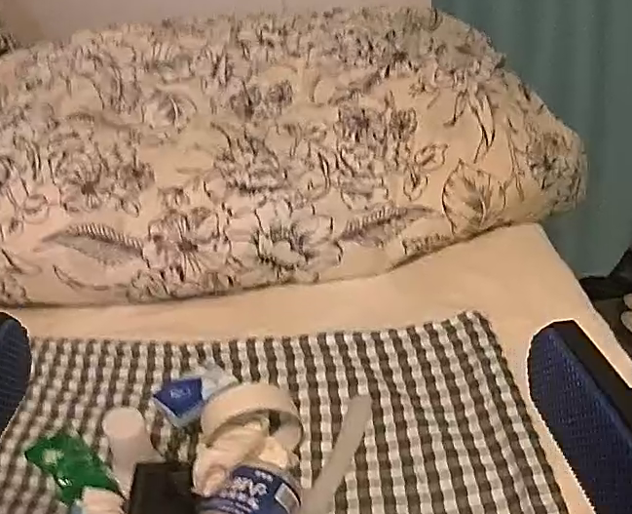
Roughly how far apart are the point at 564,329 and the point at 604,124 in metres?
1.564

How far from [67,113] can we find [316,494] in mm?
600

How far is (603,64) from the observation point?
4.469ft

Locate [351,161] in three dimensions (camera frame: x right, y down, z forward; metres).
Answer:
(0.044, -0.119, 0.750)

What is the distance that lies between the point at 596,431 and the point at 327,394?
48.7 centimetres

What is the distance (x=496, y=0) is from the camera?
1.289 metres

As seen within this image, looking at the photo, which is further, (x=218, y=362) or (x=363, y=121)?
(x=363, y=121)

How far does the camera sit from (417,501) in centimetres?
44.9

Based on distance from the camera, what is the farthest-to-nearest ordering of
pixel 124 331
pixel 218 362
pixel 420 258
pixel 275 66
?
pixel 275 66 > pixel 420 258 > pixel 124 331 > pixel 218 362

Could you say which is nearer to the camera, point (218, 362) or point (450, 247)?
point (218, 362)

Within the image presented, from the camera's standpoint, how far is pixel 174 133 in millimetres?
794

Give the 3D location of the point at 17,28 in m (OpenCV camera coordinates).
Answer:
(-0.743, -0.541, 1.277)

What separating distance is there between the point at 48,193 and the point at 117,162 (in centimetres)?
9.7

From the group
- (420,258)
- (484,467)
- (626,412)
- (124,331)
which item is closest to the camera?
(626,412)

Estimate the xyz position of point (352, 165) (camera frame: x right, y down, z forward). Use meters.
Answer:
(0.045, -0.114, 0.747)

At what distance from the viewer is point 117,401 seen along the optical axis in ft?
1.884

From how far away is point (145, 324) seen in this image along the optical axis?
26.99 inches

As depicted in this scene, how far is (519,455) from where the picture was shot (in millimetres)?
458

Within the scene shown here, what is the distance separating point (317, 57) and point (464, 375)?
1.770 ft

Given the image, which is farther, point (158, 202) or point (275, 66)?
point (275, 66)

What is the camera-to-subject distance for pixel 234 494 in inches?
16.19

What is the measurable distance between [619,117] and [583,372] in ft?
5.232

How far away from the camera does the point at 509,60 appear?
53.65 inches
